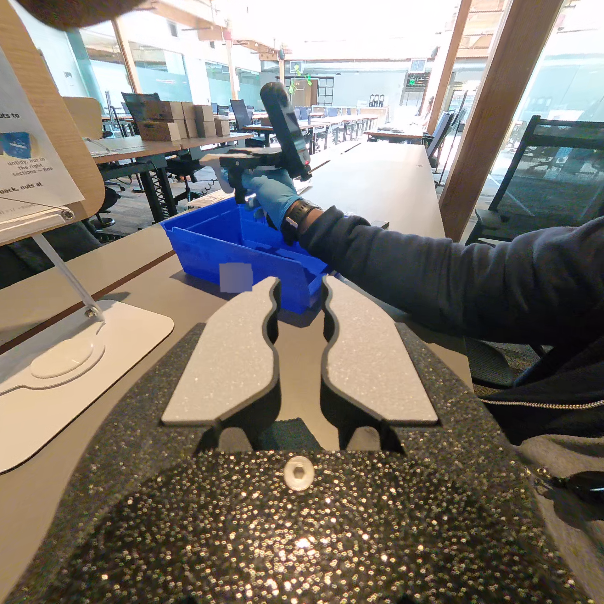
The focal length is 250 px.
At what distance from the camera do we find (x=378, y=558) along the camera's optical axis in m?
0.039

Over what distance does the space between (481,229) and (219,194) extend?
4.234ft

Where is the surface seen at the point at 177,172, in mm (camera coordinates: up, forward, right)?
(1311, 2567, -1264)

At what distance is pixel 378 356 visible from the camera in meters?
0.079

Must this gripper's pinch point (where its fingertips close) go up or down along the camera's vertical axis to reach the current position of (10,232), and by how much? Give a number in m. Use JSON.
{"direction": "up", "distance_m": 0.060}

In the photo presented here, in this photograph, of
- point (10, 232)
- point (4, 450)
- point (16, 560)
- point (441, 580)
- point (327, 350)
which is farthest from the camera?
point (10, 232)

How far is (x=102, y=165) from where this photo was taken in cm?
162.4

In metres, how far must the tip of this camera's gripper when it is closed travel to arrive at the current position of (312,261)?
0.411

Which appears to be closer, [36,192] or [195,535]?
[195,535]

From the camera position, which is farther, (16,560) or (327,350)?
(16,560)

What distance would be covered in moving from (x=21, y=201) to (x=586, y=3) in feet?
18.481

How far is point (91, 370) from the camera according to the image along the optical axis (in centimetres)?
31.2

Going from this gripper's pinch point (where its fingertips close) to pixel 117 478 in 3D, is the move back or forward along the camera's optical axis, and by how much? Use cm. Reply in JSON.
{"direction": "back", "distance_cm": 9.1}

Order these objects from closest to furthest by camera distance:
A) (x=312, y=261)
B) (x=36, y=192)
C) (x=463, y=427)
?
(x=463, y=427), (x=36, y=192), (x=312, y=261)

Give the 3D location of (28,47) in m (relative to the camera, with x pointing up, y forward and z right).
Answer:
(0.272, 0.271, -0.292)

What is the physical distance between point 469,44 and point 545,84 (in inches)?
91.36

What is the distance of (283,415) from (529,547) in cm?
25.5

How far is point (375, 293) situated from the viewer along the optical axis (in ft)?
1.389

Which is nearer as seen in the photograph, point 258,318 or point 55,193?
point 258,318

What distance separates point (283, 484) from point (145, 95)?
10.948 feet

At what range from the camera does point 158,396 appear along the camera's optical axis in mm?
67

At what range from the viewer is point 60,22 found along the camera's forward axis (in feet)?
0.410

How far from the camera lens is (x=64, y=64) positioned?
493.0 centimetres

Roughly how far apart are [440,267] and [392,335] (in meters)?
0.351

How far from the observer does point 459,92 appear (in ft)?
15.741

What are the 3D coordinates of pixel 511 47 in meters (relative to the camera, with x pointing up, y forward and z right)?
(1.124, 1.120, 0.928)

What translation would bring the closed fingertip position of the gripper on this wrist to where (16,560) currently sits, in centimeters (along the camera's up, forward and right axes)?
(-19.9, 4.2, -20.7)
